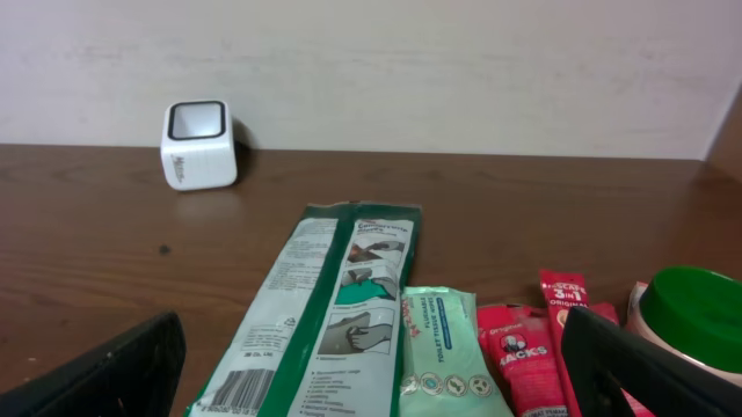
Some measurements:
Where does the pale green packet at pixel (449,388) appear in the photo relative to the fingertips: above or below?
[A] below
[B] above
[A] below

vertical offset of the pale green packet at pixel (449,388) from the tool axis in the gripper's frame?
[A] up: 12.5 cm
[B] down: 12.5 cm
[B] down: 12.5 cm

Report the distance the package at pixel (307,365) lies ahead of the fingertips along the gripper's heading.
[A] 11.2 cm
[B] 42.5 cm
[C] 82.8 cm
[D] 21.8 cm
[A] 11.2 cm

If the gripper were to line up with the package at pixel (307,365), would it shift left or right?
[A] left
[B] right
[A] left

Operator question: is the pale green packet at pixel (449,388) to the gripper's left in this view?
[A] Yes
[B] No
[B] No

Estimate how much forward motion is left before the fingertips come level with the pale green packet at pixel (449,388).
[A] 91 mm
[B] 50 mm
[A] 91 mm

